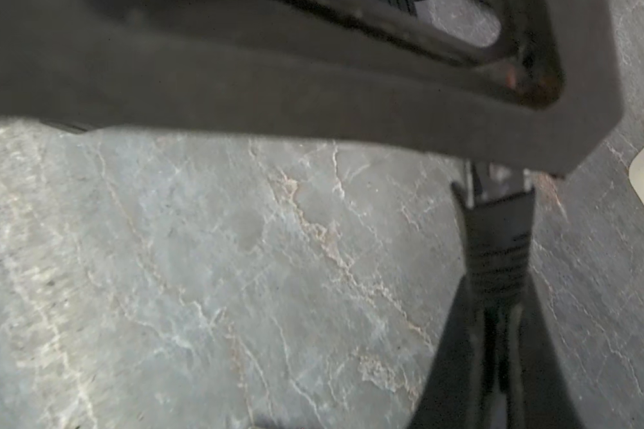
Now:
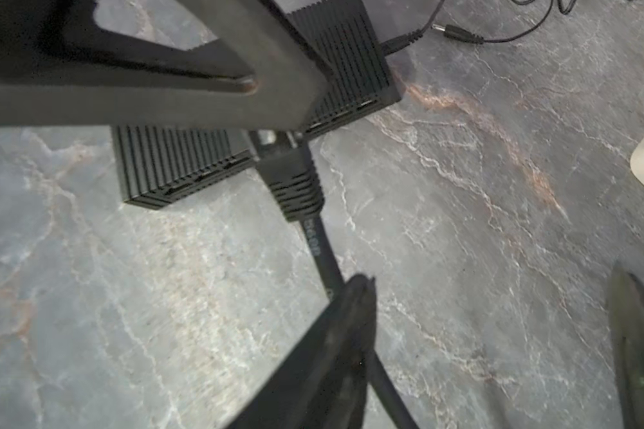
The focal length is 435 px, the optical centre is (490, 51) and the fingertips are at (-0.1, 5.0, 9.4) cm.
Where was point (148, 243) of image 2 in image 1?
[61, 176]
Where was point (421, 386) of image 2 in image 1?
[400, 380]
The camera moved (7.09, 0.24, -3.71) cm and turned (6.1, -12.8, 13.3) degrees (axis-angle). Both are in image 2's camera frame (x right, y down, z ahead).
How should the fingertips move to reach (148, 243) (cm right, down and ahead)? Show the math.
In image 1: (61, 176)
Lens distortion: small
Corrected for the turn = (61, 176) rotated by (-6.1, 12.8, -13.3) degrees = (244, 278)
Disparity in x = 244 - 148 = 96 px
Pixels from centre = 244 - 490 = -246 px
Depth = (focal length * move right - pixels from centre * move ahead) / disparity = (435 * 7.09 - (-246) * (-3.71)) / 96 = (3084.15 - 912.66) / 96 = 2171.49 / 96 = 22.6 cm
Right of the camera: about -17.9 cm
Down from the camera: about 9.4 cm
From the fingertips = (right, down, depth) - fingertips = (-17.9, 9.4, 22.6) - (-0.1, 5.0, 9.4) = (-17.8, 4.4, 13.2) cm
Is that point where the fingertips would close? no
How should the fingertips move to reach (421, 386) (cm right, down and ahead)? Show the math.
In image 1: (400, 380)
Lens distortion: small
Corrected for the turn = (400, 380) rotated by (-6.1, 12.8, -13.3) degrees = (584, 460)
Disparity in x = 584 - 421 = 163 px
Pixels from centre = 584 - 490 = 94 px
Depth = (focal length * move right - pixels from centre * move ahead) / disparity = (435 * 7.09 - 94 * (-3.71)) / 163 = (3084.15 - (-348.74)) / 163 = 3432.89 / 163 = 21.1 cm
Right of the camera: about -3.4 cm
Down from the camera: about 15.3 cm
From the fingertips = (right, down, depth) - fingertips = (-3.4, 15.3, 21.1) - (-0.1, 5.0, 9.4) = (-3.3, 10.3, 11.7) cm
Is that point where the fingertips would close? no
